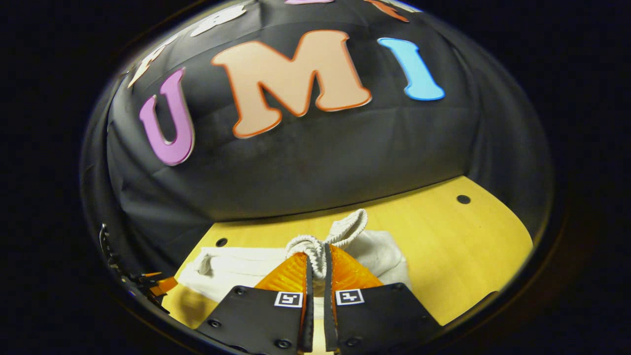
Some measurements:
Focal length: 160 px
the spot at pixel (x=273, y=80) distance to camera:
29.2 centimeters
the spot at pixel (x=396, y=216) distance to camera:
41.4 centimeters
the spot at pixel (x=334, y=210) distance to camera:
52.3 centimeters
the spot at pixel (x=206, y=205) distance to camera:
45.6 centimeters
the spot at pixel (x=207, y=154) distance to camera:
35.9 centimeters
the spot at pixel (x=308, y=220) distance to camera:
50.1 centimeters
